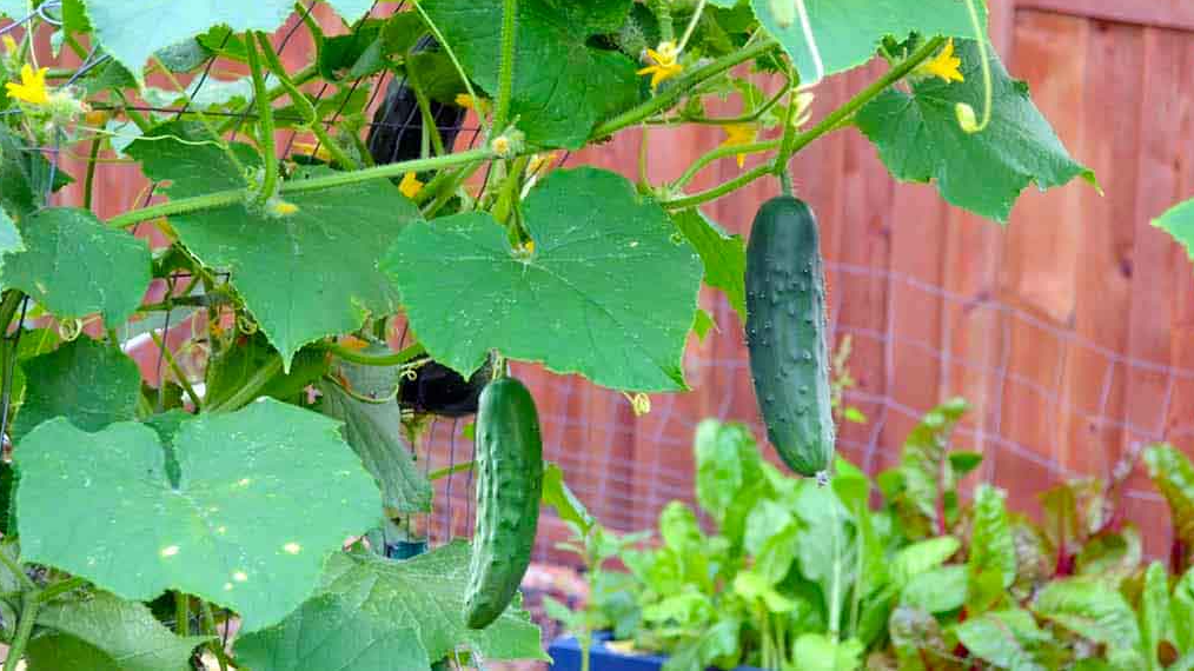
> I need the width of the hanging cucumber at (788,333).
0.05 m
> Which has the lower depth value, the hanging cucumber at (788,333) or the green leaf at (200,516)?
the green leaf
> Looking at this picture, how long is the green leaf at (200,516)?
0.18 m
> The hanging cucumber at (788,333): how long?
0.16 m
